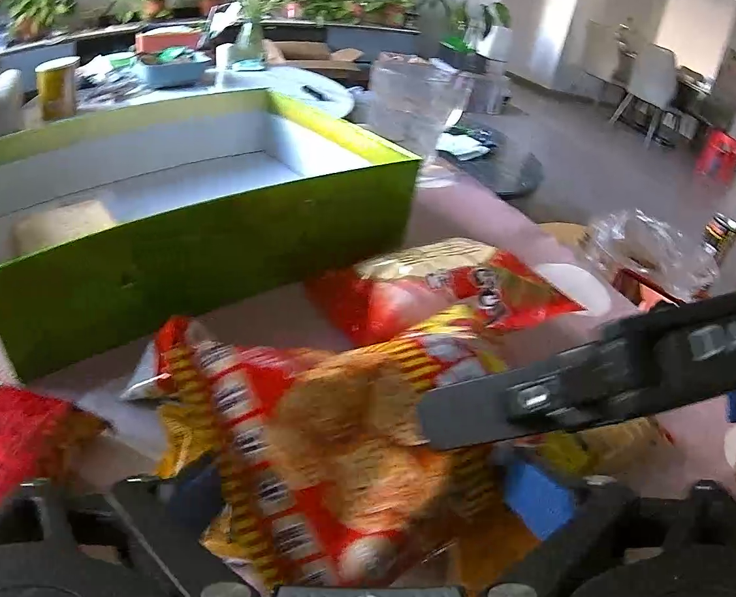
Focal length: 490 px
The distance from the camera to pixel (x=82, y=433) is 17.7 centimeters.
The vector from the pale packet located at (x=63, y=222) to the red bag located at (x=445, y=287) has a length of 24.8 centimeters.
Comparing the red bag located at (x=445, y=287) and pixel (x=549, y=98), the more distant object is pixel (x=549, y=98).
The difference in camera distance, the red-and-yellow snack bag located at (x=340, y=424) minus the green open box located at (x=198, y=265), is -10.1 centimeters.
